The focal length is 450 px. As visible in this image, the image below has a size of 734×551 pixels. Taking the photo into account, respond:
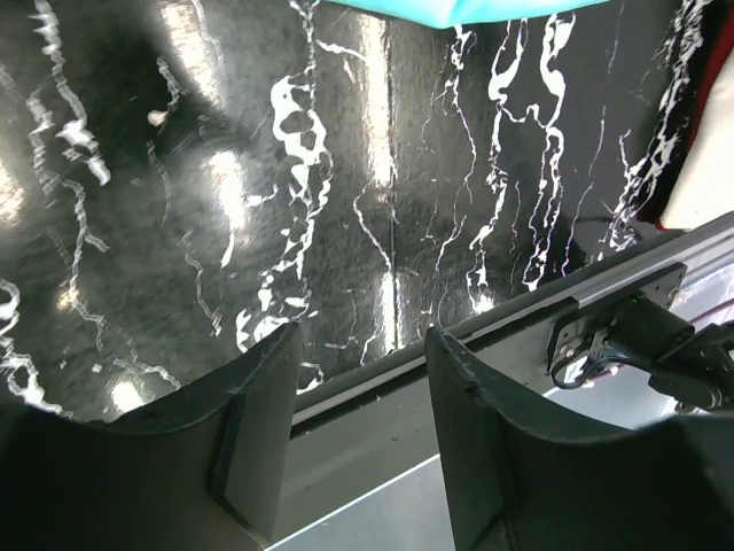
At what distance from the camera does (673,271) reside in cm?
48.7

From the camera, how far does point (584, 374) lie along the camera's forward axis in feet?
1.680

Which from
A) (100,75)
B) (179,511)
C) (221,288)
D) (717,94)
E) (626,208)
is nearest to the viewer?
(179,511)

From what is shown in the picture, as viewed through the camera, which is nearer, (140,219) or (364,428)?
(140,219)

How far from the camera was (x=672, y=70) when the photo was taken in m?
0.332

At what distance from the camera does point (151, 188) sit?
0.656 ft

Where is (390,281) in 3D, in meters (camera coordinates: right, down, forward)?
(0.015, 0.001, 0.301)

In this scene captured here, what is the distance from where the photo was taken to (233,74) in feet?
0.631

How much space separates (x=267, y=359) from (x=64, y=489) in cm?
6.8

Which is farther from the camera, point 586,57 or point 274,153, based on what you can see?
point 586,57

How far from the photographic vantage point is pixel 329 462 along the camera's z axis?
36.7 cm

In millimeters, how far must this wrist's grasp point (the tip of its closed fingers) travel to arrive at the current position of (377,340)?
177

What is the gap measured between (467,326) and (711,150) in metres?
0.239

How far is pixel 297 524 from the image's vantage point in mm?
389

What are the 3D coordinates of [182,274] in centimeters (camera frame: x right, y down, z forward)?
(-9.5, -0.2, 22.8)

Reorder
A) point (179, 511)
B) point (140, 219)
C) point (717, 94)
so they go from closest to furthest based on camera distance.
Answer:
point (179, 511)
point (140, 219)
point (717, 94)

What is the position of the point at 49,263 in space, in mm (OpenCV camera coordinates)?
(-140, -7, 195)

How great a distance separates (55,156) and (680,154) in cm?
46.3

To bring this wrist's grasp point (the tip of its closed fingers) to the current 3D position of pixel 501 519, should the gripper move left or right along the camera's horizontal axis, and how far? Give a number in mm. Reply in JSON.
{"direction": "right", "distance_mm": 23}

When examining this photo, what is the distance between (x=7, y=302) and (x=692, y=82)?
47.2 cm

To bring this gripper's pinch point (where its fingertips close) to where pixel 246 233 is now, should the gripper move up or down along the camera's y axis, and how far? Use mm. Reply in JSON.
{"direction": "up", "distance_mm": 43}

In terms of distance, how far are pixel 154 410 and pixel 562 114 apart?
0.308 metres

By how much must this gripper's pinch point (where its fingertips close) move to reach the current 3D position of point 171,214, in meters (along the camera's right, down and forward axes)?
(-0.091, -0.050, 0.060)

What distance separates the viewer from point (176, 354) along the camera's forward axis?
0.249 m

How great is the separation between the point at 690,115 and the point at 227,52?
381mm

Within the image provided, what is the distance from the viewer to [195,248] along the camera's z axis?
0.734 feet

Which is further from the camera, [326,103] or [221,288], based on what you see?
[221,288]
